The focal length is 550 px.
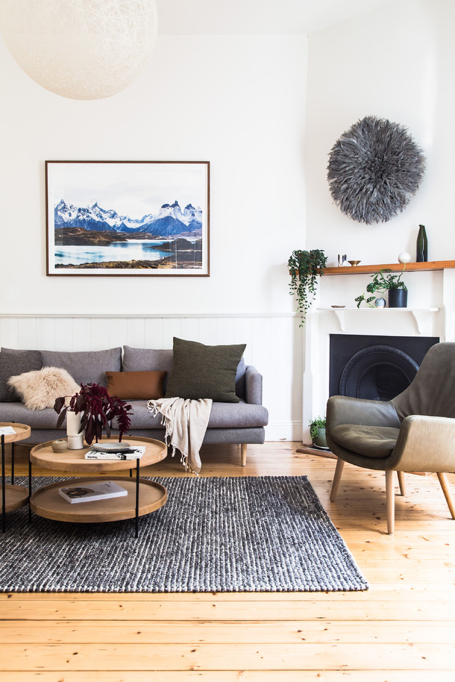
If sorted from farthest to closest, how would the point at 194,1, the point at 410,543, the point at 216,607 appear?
1. the point at 194,1
2. the point at 410,543
3. the point at 216,607

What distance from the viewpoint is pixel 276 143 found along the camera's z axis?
15.8 feet

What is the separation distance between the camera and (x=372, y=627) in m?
1.98

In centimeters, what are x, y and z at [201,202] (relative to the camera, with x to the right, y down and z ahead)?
(-23, -121, 480)

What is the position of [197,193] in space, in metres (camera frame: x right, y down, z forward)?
(-0.26, -1.28, 4.80)

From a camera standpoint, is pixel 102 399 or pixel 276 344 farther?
pixel 276 344

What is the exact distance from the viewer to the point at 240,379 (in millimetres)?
4469

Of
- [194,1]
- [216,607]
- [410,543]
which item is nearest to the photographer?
[216,607]

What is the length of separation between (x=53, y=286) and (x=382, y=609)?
3.74 m

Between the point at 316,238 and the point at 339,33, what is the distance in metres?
1.69

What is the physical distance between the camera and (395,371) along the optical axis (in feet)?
14.7

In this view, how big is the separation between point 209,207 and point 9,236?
176 cm

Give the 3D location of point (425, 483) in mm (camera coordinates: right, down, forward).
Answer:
(1332, 957, 3693)

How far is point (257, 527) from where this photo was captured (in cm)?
286

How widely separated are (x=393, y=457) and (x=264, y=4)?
11.8ft

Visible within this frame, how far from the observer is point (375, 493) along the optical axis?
136 inches

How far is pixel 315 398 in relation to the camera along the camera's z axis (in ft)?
15.7

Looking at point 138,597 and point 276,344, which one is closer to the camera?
point 138,597

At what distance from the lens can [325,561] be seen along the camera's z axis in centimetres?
248

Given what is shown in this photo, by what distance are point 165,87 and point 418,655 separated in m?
4.51

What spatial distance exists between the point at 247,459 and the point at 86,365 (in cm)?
150

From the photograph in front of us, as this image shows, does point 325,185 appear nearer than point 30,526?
No

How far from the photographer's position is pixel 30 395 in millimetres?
3994
